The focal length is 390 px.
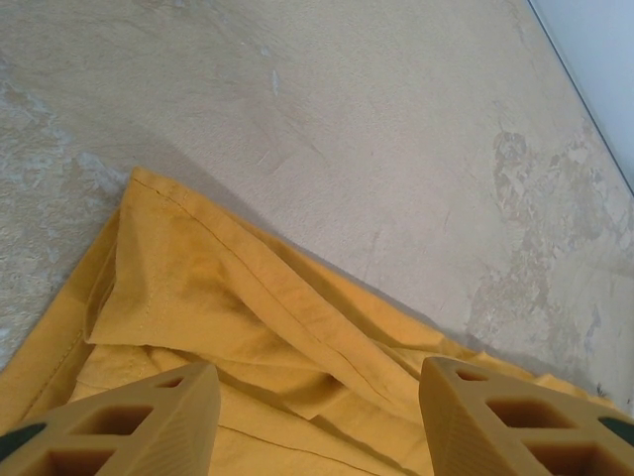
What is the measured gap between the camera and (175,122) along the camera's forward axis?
0.179m

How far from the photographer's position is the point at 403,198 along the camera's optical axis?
26.7cm

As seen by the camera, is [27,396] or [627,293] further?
[627,293]

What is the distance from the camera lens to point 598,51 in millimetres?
473

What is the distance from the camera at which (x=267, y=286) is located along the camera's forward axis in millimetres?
175

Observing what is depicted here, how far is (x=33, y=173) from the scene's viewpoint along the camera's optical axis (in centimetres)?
14.8

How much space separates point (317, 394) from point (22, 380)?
138 millimetres

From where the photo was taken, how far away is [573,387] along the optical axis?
0.402m

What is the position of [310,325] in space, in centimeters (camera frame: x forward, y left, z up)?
(18.6, 0.1, -4.3)

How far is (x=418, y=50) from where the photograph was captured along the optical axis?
10.88 inches

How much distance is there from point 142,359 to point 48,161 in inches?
3.45

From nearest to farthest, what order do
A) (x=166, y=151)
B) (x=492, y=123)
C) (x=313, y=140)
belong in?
(x=166, y=151) → (x=313, y=140) → (x=492, y=123)

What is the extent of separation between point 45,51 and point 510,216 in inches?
13.78

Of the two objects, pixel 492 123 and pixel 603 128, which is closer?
pixel 492 123

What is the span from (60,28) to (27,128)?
0.043 meters

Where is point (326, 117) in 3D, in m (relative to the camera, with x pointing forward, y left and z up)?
(0.229, -0.008, 0.070)

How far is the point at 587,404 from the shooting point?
0.221 feet

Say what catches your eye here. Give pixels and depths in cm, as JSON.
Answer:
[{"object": "wrinkled cloth", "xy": [249, 327], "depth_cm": 18.5}]
